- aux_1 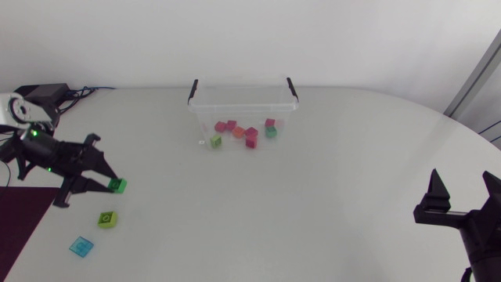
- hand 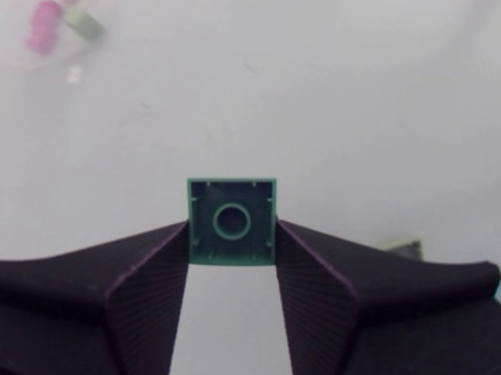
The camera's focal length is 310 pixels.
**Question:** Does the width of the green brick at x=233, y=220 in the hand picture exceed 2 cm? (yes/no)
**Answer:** Yes

